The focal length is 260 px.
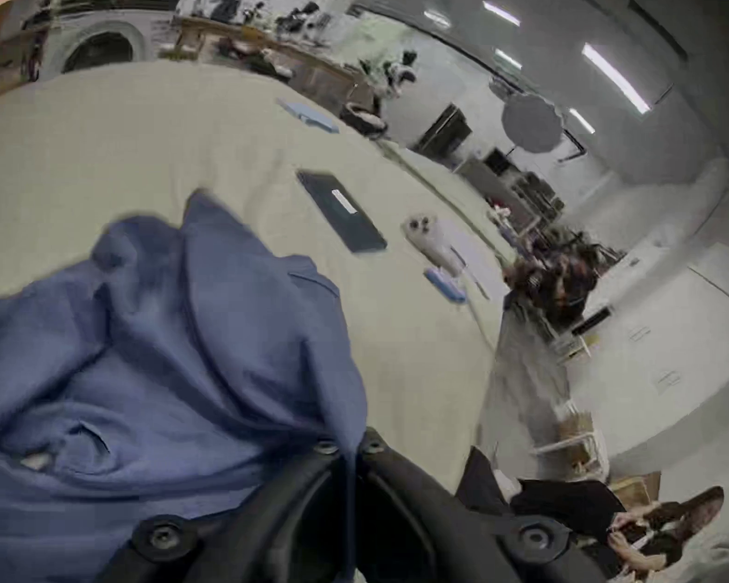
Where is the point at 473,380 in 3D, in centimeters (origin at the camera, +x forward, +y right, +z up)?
(28.6, 13.1, -10.4)

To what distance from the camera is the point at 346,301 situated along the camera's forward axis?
0.804 feet

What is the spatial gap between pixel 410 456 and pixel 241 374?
148 millimetres

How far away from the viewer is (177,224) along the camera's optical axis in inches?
7.22

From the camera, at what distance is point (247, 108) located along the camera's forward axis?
1.407 feet

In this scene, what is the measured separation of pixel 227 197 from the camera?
23.9 centimetres

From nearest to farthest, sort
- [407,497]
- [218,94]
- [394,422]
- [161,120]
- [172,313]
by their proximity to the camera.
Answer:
[407,497] → [172,313] → [394,422] → [161,120] → [218,94]

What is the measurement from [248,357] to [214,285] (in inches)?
1.77

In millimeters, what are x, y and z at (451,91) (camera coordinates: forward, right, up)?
(3323, 1426, 3213)

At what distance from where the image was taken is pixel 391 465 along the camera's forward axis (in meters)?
0.07

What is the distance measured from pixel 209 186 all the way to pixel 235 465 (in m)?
0.26

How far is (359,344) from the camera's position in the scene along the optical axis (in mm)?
222

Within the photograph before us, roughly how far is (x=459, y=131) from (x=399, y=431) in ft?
16.00

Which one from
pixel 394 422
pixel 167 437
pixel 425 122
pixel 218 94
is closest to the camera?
pixel 167 437

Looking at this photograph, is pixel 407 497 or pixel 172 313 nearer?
pixel 407 497

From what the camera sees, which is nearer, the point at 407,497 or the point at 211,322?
the point at 407,497

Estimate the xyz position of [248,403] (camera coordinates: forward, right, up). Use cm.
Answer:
(11.0, -5.5, -5.3)

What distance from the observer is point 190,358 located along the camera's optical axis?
10.9 cm

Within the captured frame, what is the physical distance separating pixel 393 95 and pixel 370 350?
420.9 cm

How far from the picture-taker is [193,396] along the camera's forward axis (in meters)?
0.11

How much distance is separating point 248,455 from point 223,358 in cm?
5.3

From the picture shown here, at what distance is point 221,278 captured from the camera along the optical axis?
5.14 inches

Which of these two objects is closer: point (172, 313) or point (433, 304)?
point (172, 313)
